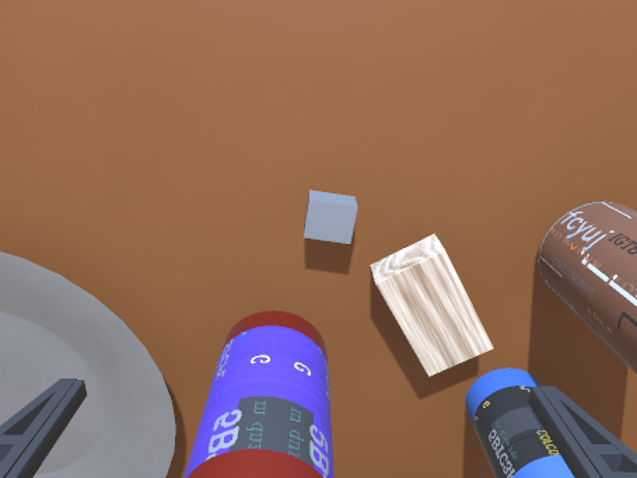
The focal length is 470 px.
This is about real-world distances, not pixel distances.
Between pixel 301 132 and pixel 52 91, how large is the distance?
11.4cm

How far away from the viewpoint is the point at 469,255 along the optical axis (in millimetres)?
244

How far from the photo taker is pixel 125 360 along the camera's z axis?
0.249m

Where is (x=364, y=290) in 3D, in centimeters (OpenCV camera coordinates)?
(2.4, 2.7, 25.0)

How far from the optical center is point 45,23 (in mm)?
199

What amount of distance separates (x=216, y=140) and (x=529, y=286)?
0.177 meters

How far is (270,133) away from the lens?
218 mm

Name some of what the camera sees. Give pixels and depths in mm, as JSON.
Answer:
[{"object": "bottle", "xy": [266, 411], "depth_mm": 184}, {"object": "block", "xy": [329, 216], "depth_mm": 217}]

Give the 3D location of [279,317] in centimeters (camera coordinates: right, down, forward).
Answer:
(-2.1, 4.1, 24.8)

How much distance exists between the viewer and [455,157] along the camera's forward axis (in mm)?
224

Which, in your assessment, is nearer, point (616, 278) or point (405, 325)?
point (616, 278)

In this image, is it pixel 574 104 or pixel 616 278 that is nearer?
pixel 616 278

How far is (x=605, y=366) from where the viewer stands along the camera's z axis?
271 millimetres

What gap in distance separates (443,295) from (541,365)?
0.090 meters

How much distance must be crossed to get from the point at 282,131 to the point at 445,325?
124 mm

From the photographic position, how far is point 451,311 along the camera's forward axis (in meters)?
0.232

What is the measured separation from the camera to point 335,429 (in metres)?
0.286
